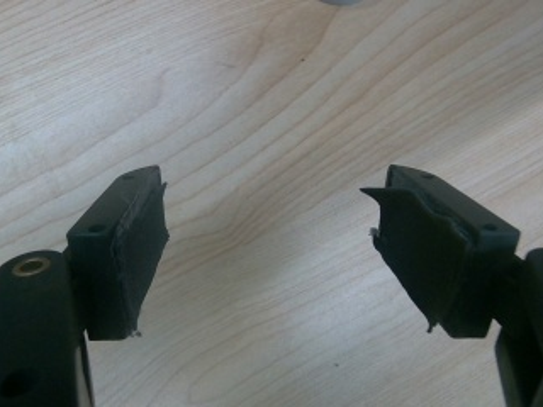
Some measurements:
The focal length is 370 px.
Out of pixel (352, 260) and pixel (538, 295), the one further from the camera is pixel (352, 260).
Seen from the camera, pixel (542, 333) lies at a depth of 6.2 cm.
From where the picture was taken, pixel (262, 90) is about 16.7 cm away.
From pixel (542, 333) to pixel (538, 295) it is 0.7 cm.
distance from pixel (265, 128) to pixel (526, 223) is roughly 12.9 cm
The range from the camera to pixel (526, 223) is 17.7 cm.
